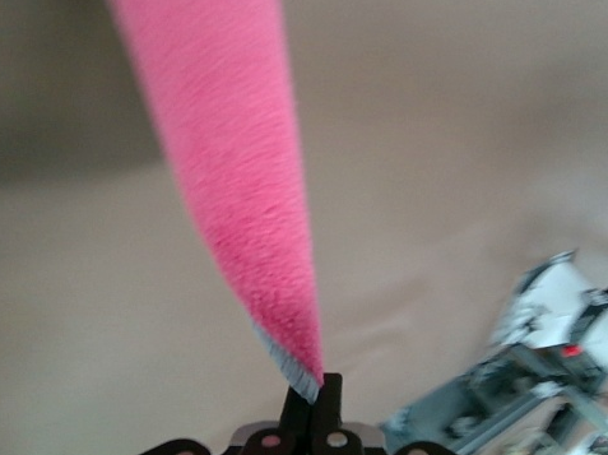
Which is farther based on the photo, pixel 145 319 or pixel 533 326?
pixel 533 326

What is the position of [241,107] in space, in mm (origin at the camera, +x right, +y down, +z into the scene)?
(-26, -51, 212)

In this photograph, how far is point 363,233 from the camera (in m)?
0.629

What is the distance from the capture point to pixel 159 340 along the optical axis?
540 millimetres

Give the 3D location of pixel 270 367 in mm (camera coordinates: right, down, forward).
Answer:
(-44, 189, 678)

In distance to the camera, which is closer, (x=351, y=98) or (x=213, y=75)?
(x=213, y=75)

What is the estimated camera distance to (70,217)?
412mm

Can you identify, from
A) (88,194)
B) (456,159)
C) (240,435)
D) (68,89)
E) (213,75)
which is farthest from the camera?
(456,159)

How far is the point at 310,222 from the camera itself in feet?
1.854

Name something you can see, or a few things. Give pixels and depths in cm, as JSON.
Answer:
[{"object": "towel", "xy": [217, 133], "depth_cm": 21.0}]

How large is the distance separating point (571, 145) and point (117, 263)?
0.738 m

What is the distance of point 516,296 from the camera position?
41.20 inches

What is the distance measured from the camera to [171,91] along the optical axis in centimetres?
22.4

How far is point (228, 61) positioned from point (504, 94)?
51.7cm

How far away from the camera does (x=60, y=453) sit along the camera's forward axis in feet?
1.804

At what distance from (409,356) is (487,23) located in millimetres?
593

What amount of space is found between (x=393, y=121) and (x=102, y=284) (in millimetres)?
341

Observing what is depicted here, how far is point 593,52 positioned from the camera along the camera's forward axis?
2.254ft
